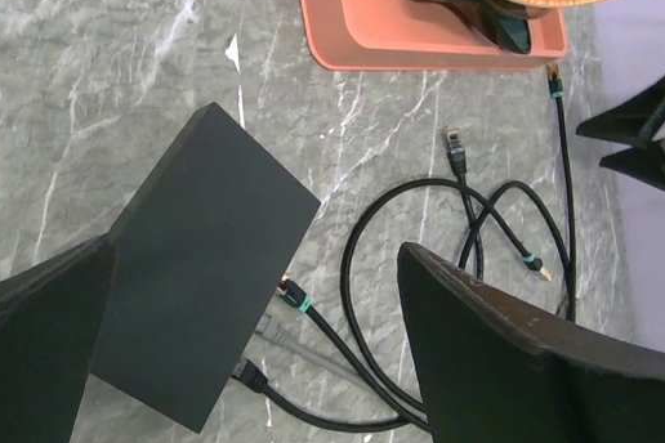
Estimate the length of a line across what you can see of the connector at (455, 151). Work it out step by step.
Physical size ≈ 4.4 cm
Opposite edges: (450, 129), (461, 175)
Size in pixels = √((461 − 450)² + (175 − 129)²) = 47 px
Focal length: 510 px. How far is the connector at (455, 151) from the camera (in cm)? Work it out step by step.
Distance from the camera = focal length × physical size ÷ size in pixels = 510 × 4.4 ÷ 47 = 47.7 cm
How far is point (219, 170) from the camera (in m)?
0.293
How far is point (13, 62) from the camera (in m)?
0.259
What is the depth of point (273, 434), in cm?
32.5
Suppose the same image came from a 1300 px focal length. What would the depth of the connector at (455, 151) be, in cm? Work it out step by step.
Distance from the camera = focal length × physical size ÷ size in pixels = 1300 × 4.4 ÷ 47 = 121.7 cm
